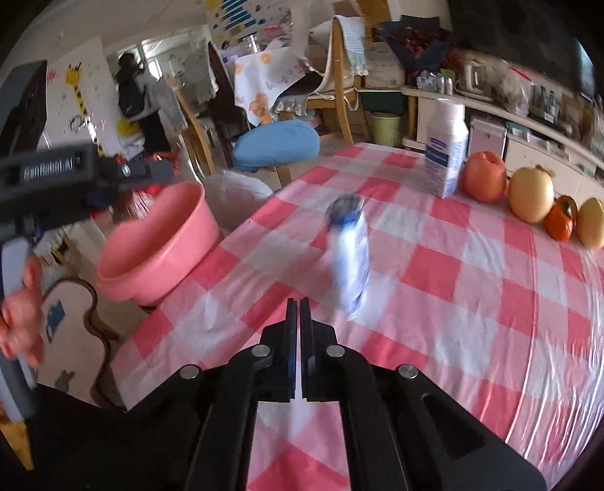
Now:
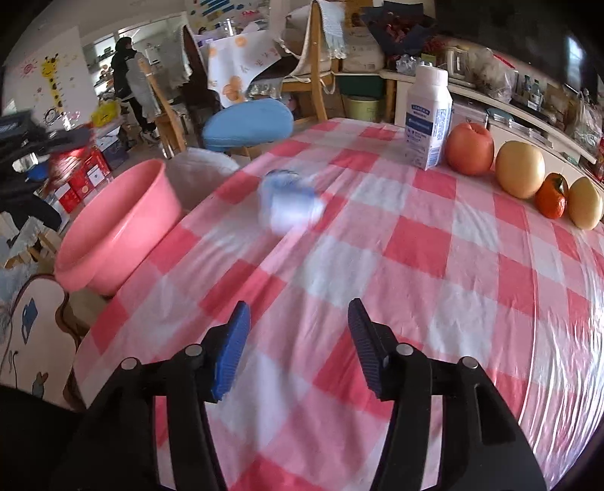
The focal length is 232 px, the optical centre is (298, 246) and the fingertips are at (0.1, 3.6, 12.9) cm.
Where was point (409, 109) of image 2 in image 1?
[427, 141]
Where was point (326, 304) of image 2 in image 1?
[351, 323]
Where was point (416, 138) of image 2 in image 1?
[434, 168]
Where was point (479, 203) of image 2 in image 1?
[490, 229]
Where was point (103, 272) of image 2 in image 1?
[147, 287]
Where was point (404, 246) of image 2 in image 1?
[418, 273]
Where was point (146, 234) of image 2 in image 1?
[188, 253]
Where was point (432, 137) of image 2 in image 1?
[448, 169]
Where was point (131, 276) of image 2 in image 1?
[174, 291]
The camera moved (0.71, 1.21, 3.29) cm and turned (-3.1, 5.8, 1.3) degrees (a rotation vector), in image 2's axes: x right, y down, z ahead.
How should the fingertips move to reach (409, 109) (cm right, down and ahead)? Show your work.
Same point in image 1: (427, 141)
Lens distortion: too large to triangulate
Estimated depth ≈ 22.3 cm
Right of the camera ≈ 13.5 cm
Down from the camera ≈ -16.7 cm
Offset = (right, down, depth) − fingertips = (13.5, -16.7, 22.3) − (0.1, 3.6, 12.9) = (13.4, -20.3, 9.4) cm
Between the fingers? no
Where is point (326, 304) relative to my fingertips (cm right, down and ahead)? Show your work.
Same point in image 1: (351, 323)
Lens distortion: small
With the camera's turn undone = (351, 323) rotated by (3.1, -5.8, -1.3) degrees = (328, 307)
Shift in y = 307 − 304 = 3 px, too small to triangulate
Estimated depth ≈ 16.0 cm
Right of the camera ≈ 2.0 cm
Down from the camera ≈ 4.2 cm
Offset = (right, down, depth) − fingertips = (2.0, 4.2, 16.0) − (0.1, 3.6, 12.9) = (1.9, 0.6, 3.1) cm
Between the fingers? no
